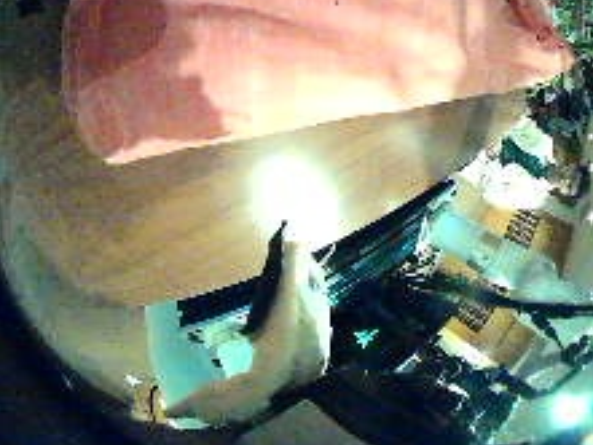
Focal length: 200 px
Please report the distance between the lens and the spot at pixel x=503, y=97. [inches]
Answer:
8.5 inches
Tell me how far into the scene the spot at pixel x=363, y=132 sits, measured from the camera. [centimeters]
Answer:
12.6 centimeters
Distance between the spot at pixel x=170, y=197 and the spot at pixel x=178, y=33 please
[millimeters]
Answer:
79 millimeters
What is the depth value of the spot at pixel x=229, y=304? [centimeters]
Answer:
29.0 centimeters
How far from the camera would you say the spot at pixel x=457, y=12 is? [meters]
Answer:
0.062 meters
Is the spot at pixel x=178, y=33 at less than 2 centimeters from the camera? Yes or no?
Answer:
No
